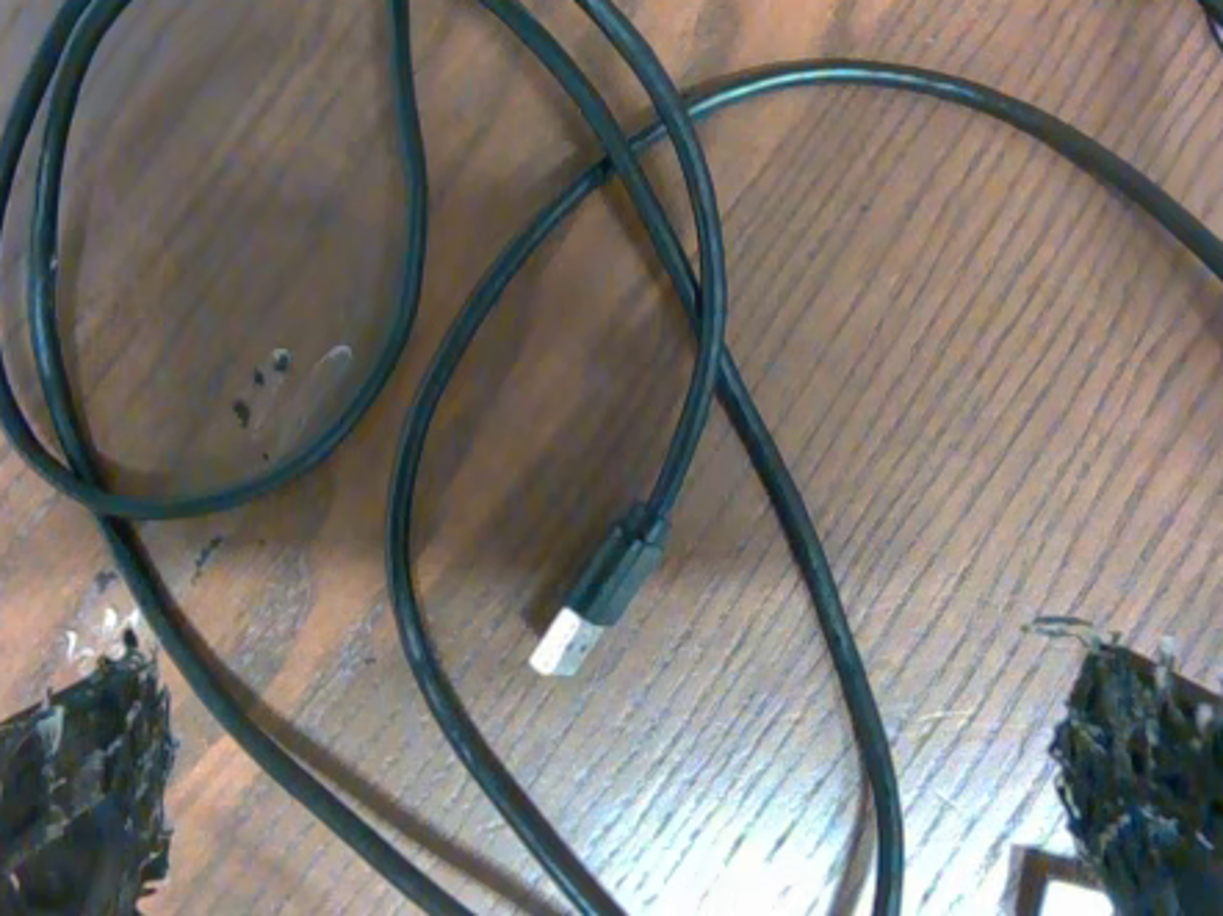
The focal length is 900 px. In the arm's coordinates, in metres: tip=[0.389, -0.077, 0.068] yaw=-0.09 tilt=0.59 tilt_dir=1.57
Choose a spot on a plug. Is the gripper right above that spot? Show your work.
Plug: pixel (626, 557)
Where the gripper would land: (621, 662)
Error right in the picture ≈ 0.001 m
Error up in the picture ≈ 0.019 m
Picture right, in the arm's axes = (cos(yaw), sin(yaw)) = (cos(-0.09), sin(-0.09)) = (0.996, -0.090)
Picture up, in the arm's axes = (-sin(yaw), cos(yaw)) = (0.090, 0.996)
Move = error right × picture right + error up × picture up = 0.001 × (0.996, -0.090) + 0.019 × (0.090, 0.996) = (0.003, 0.019) m
New position = tip + move = (0.389, -0.077) + (0.003, 0.019) = (0.392, -0.058) m
Distance to move = √(0.003² + 0.019²) = 0.019 m
Lined up (within 0.02 m)? 0.019 < 0.02, so yes
